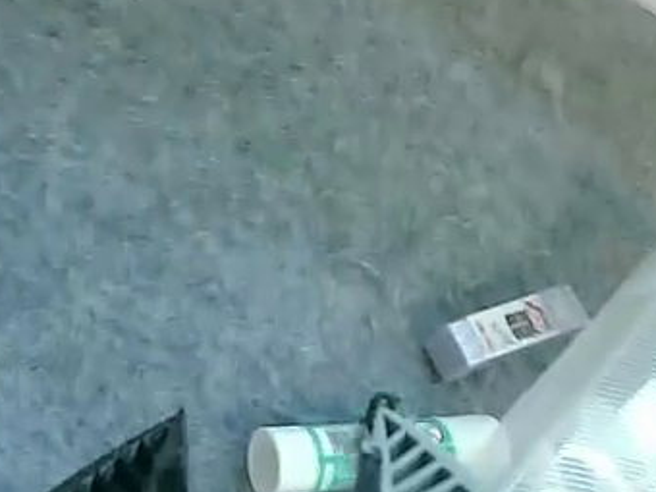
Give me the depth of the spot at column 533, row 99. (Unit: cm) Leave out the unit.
36.9
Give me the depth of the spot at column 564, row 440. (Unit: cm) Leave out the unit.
28.1
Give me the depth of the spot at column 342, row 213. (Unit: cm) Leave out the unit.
29.6
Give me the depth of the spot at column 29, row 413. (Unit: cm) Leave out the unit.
21.8
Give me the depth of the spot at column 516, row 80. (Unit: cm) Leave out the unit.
36.9
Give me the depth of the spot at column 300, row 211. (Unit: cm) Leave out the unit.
28.8
